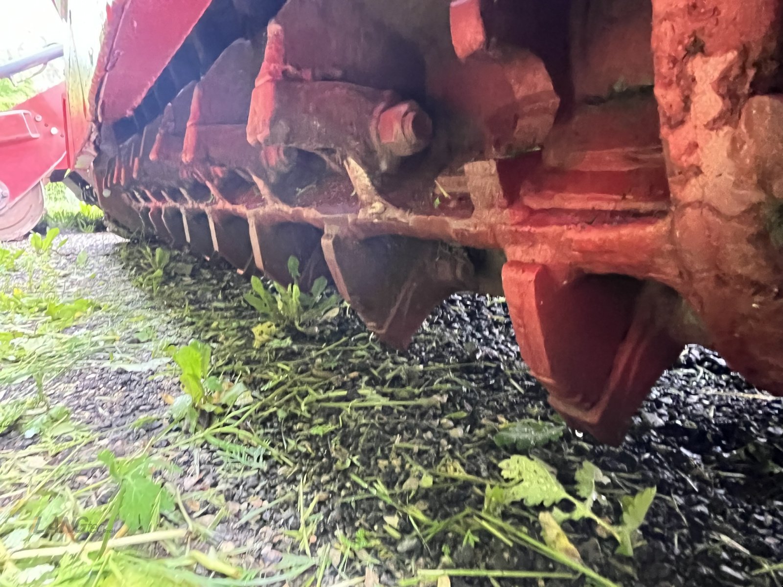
In this image, the depth of the spot at (736, 12) is roughly 22 centimeters.
The broad green leaf located at (528, 434) appears at a camera distance of 36 centimeters.
In the real scene, the spot at (204, 416) and the bolt located at (404, 128) are separated by 21 centimeters, point to point.
The mulcher cutting tooth located at (396, 280) sits 45 centimeters from the camera.
The depth of the bolt located at (404, 128) is 36 centimeters.
The spot at (583, 91) has a depth from the camera of 31 centimeters.
